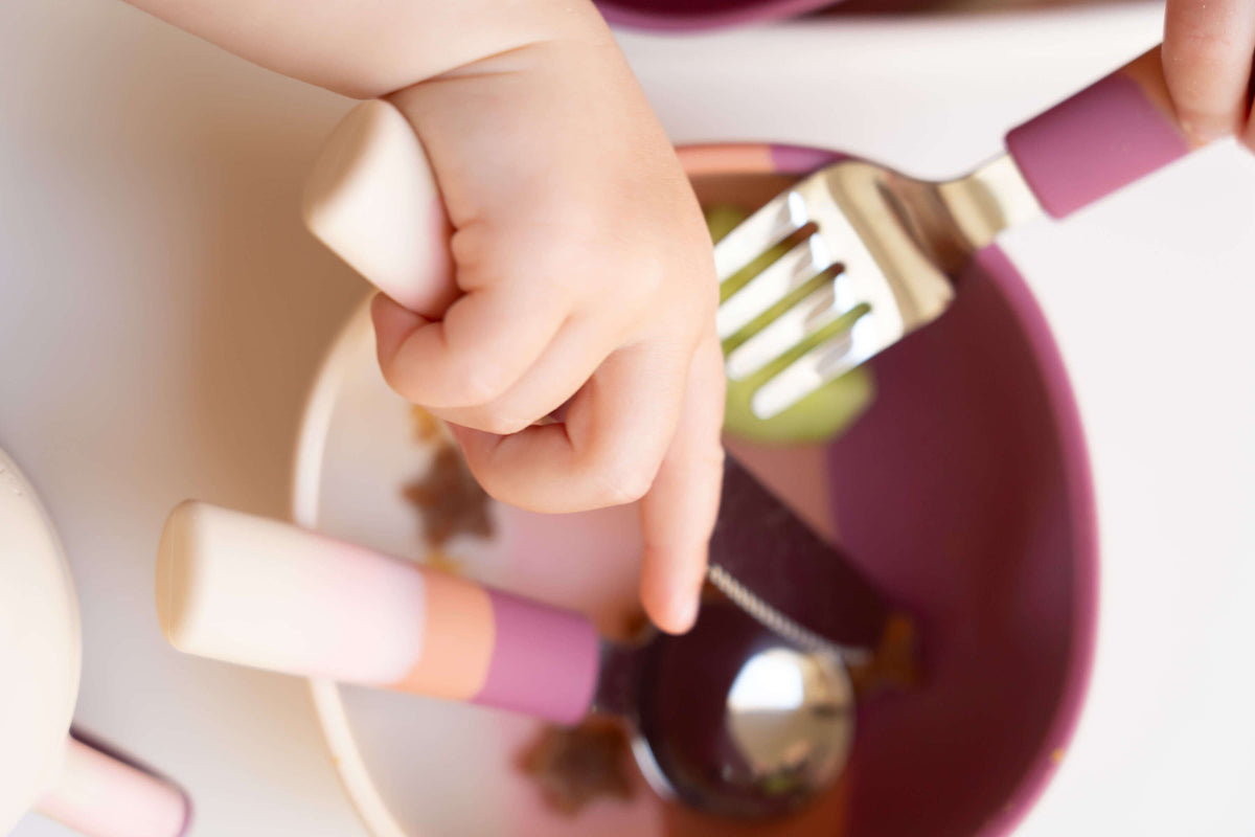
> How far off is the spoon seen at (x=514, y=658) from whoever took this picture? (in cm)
21.2 cm
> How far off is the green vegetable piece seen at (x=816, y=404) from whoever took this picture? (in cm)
25.2 cm
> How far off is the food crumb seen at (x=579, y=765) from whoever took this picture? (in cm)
23.6 cm
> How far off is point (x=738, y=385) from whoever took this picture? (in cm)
24.2 cm
